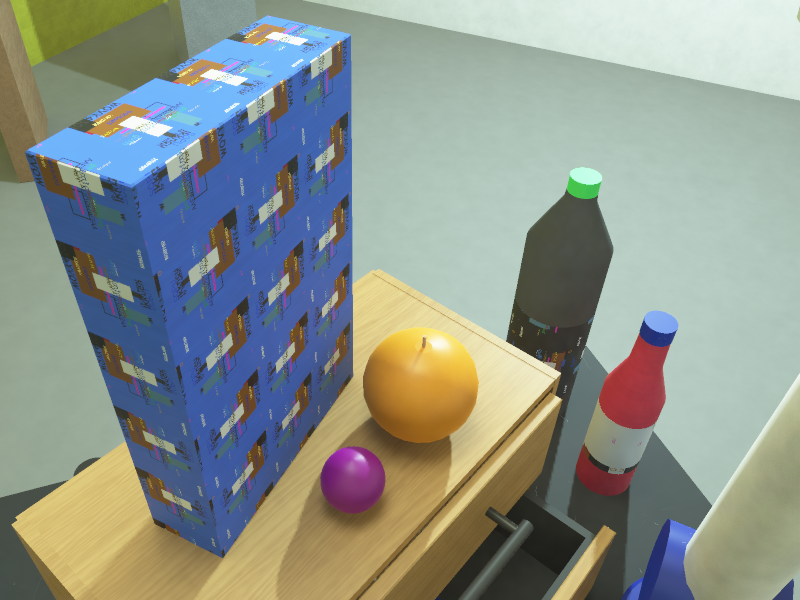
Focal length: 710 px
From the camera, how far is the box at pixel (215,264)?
337 mm

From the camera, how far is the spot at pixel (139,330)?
328 mm

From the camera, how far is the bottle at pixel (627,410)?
684 mm

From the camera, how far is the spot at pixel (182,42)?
3035 mm

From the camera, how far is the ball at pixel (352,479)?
452 mm

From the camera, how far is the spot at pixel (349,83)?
404 mm

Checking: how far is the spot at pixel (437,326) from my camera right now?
618 mm

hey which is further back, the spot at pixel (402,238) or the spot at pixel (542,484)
The spot at pixel (402,238)

